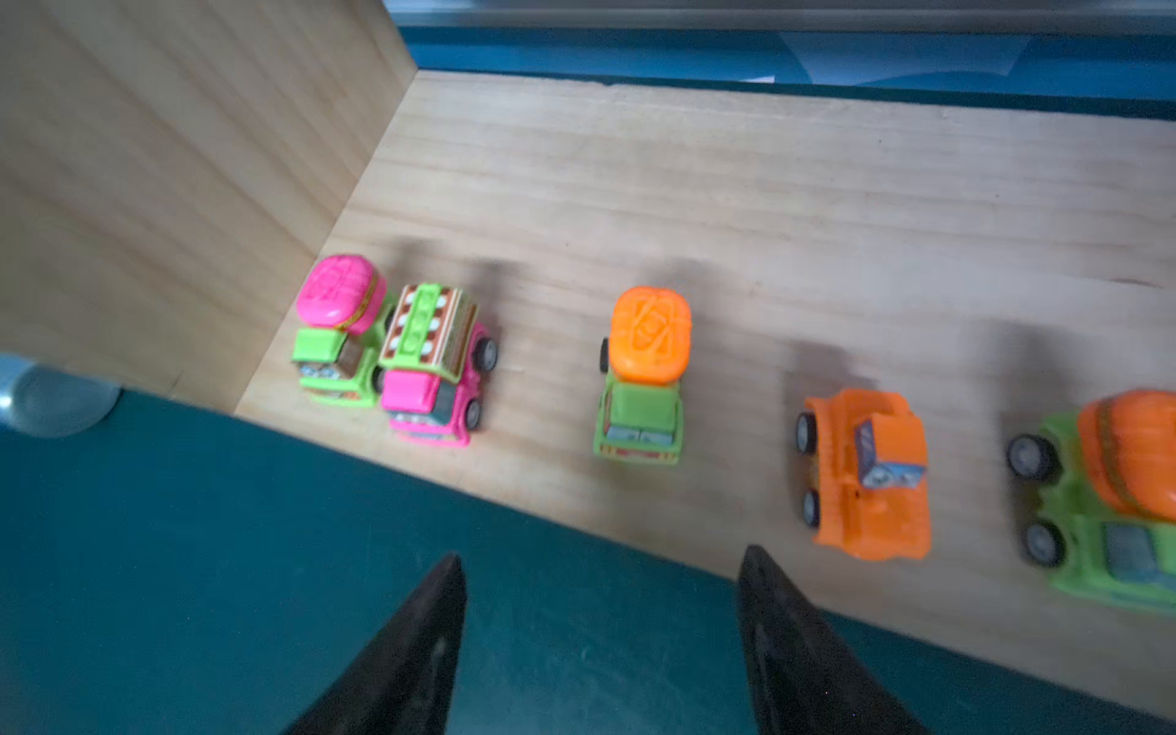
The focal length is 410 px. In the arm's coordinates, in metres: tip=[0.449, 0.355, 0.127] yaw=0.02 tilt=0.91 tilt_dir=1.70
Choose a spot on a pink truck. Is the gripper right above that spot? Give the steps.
Pink truck: at (435, 369)
Spot straight below the gripper: (620, 557)
Error right in the image ~ -0.054 m
Error up in the image ~ 0.056 m
Image right, in the arm's axes = (cos(yaw), sin(yaw)) = (cos(0.02), sin(0.02)) = (1.000, 0.020)
Image up, in the arm's axes = (-sin(yaw), cos(yaw)) = (-0.020, 1.000)
Move = error right * image right + error up * image up = -0.054 * (1.000, 0.020) + 0.056 * (-0.020, 1.000) = (-0.055, 0.055) m
New position = tip + move = (0.449, 0.355) + (-0.055, 0.055) = (0.394, 0.410) m
Length of the move = sqrt((-0.055)**2 + 0.055**2) = 0.078 m
Lined up (within 0.02 m)? 0.078 >= 0.02, so no
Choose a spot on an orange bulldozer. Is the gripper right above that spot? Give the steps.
Orange bulldozer: at (865, 476)
Spot straight below the gripper: (620, 557)
Error right in the image ~ 0.074 m
Error up in the image ~ 0.021 m
Image right, in the arm's axes = (cos(yaw), sin(yaw)) = (cos(0.02), sin(0.02)) = (1.000, 0.020)
Image up, in the arm's axes = (-sin(yaw), cos(yaw)) = (-0.020, 1.000)
Move = error right * image right + error up * image up = 0.074 * (1.000, 0.020) + 0.021 * (-0.020, 1.000) = (0.074, 0.022) m
New position = tip + move = (0.449, 0.355) + (0.074, 0.022) = (0.523, 0.377) m
Length of the move = sqrt(0.074**2 + 0.022**2) = 0.077 m
Lined up (within 0.02 m)? 0.077 >= 0.02, so no
